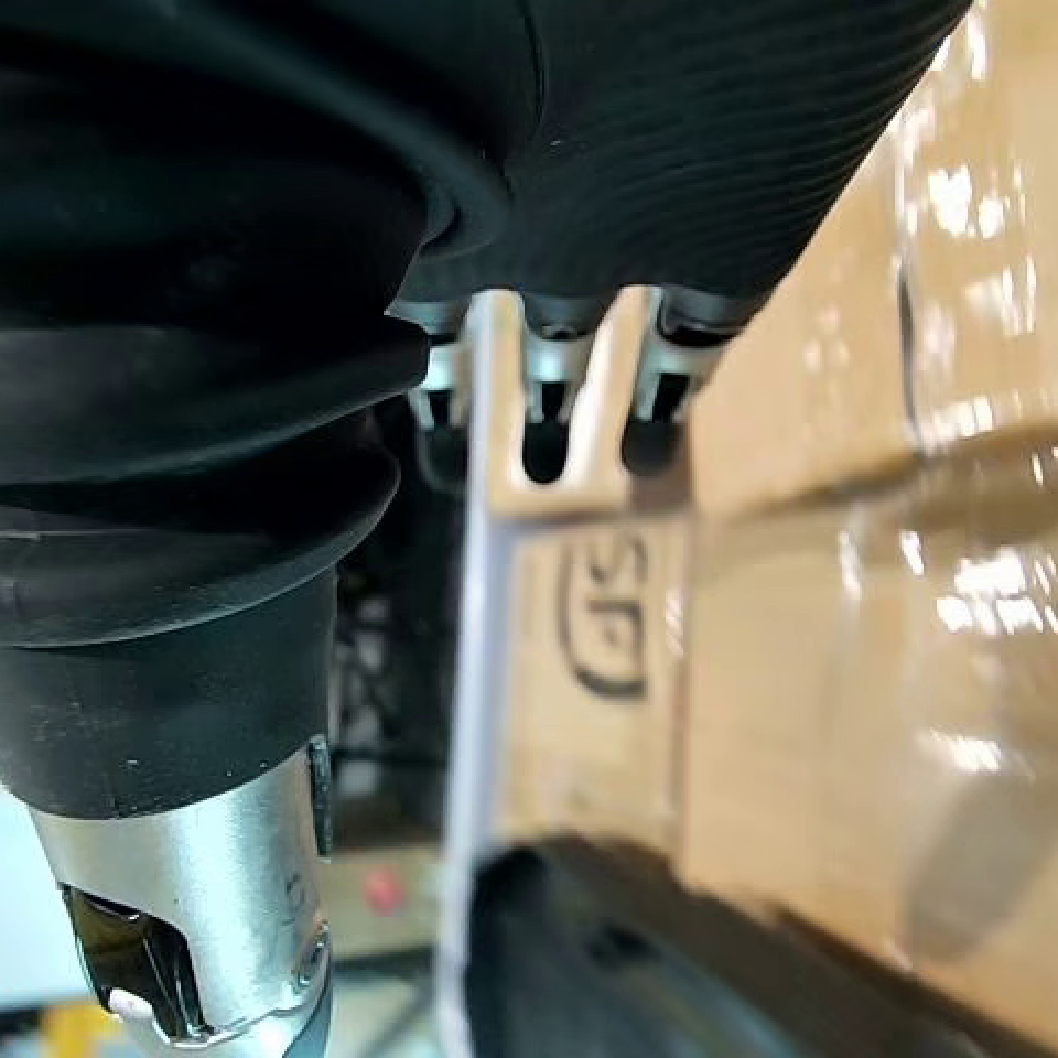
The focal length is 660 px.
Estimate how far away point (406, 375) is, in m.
0.070
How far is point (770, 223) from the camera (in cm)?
8.1
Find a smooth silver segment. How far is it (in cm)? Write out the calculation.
Pixel: (552, 362)
Endpoints: (523, 374), (584, 380)
Span in the image = √((584 − 523)² + (380 − 374)²) = 61 px
Actual span ≈ 1.4 cm
Depth = focal length × actual span / span in the image = 660 × 1.4 / 61 = 15.1 cm
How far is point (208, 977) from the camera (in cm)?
9.1
